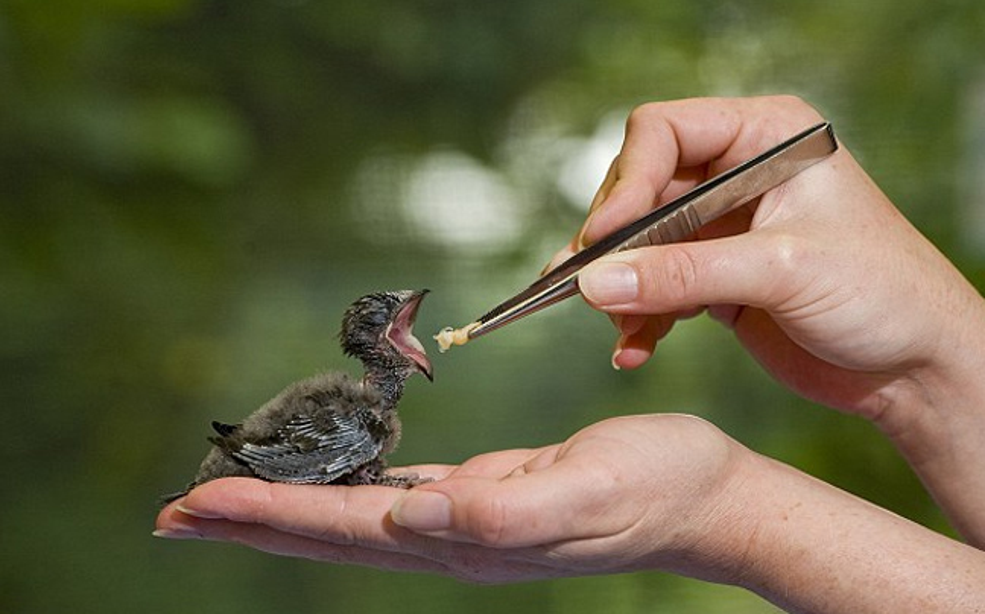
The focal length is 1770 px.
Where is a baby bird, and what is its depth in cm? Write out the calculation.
Pixel: (333, 409)
Endpoints: (163, 500), (424, 294)
Span in the image = √((424 − 163)² + (500 − 294)²) = 333 px
True span ≈ 9.8 cm
Distance = focal length × true span ÷ span in the image = 1770 × 9.8 ÷ 333 = 52.1 cm
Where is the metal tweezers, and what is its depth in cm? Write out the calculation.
Pixel: (672, 221)
Endpoints: (468, 330), (833, 132)
Span in the image = √((833 − 468)² + (330 − 132)²) = 415 px
True span ≈ 12.2 cm
Distance = focal length × true span ÷ span in the image = 1770 × 12.2 ÷ 415 = 52.0 cm
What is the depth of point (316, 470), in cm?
50.3
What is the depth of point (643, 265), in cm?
50.0
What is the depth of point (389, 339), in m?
0.535
